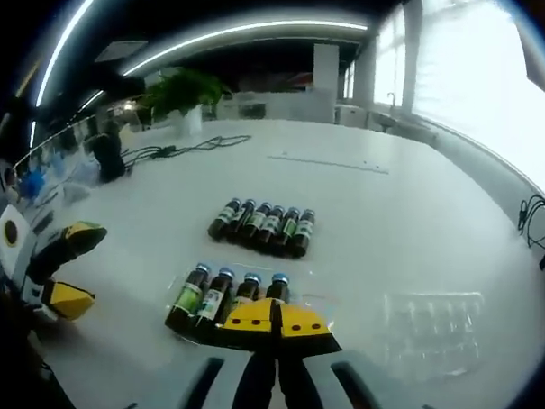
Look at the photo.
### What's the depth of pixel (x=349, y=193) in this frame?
roughly 301 mm

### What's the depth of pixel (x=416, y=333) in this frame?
roughly 102 mm

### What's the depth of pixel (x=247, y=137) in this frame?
roughly 615 mm

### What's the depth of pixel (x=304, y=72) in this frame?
roughly 3896 mm

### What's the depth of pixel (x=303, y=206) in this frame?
roughly 269 mm

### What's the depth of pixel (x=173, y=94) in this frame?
roughly 594 mm

